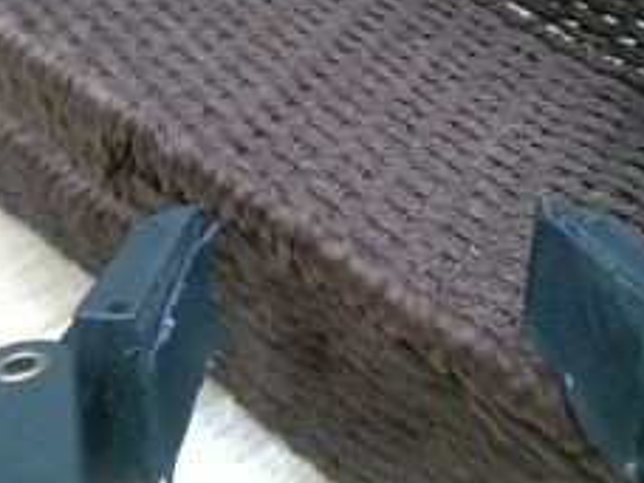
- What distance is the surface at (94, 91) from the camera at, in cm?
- 12.0 cm
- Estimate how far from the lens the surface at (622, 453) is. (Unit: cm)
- 7.7 cm
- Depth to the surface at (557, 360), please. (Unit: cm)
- 9.2 cm
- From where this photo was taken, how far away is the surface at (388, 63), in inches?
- 11.4 in
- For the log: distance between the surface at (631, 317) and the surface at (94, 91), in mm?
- 102 mm
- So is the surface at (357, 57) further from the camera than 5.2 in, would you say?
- yep
